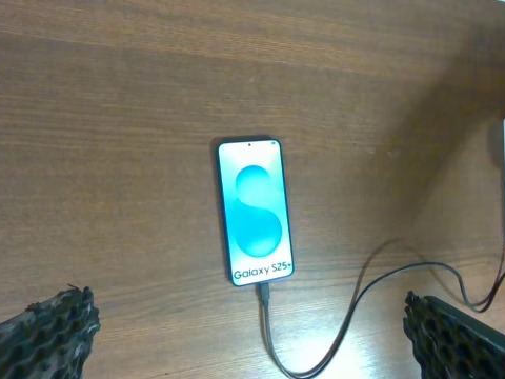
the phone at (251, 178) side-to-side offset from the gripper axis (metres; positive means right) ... -0.007
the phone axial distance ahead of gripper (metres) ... 0.277
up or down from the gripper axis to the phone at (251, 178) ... down
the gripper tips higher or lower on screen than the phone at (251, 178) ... lower
